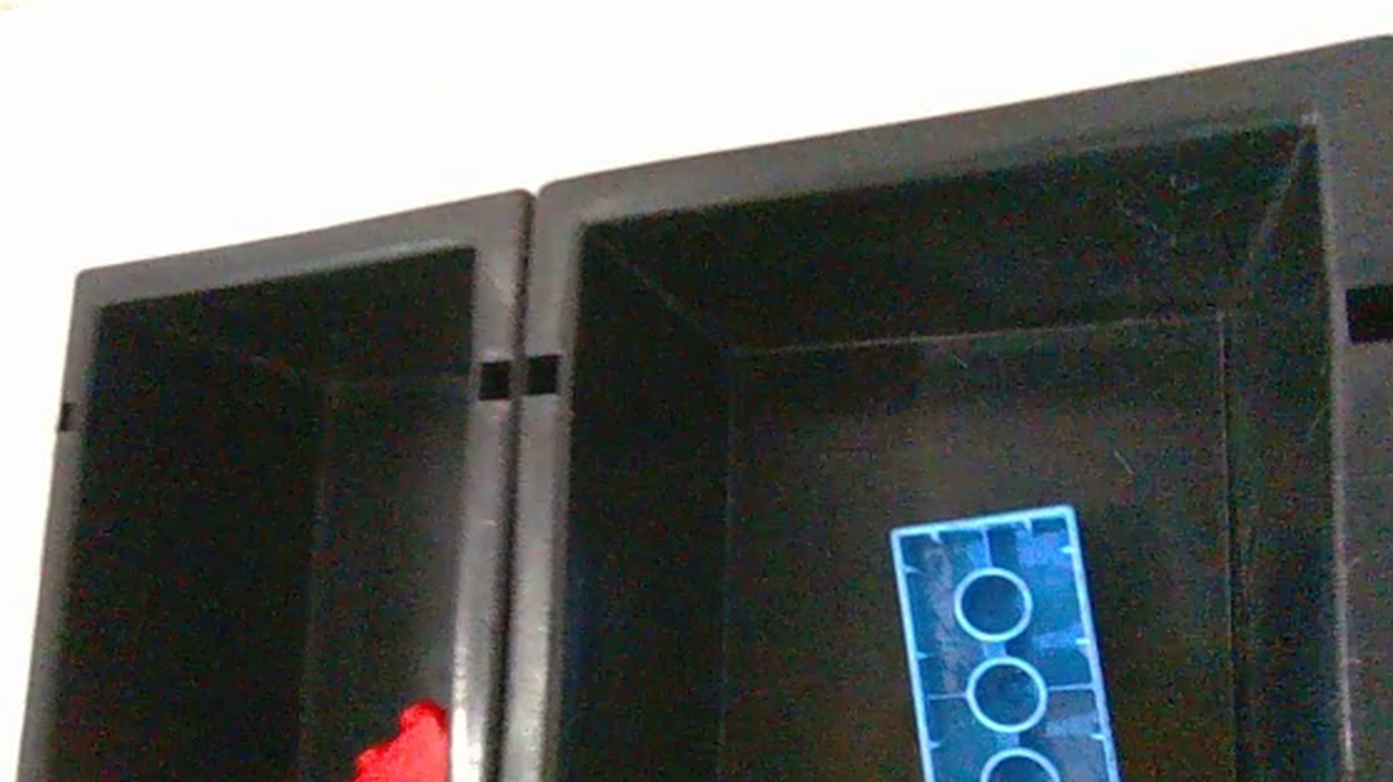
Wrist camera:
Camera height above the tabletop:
8.5 inches
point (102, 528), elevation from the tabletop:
2.8 inches
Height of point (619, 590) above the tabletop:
2.3 inches
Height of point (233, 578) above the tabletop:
1.2 inches
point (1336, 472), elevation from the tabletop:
3.1 inches
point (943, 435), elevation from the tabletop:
0.0 inches
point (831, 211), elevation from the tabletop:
2.7 inches
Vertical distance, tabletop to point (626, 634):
2.1 inches
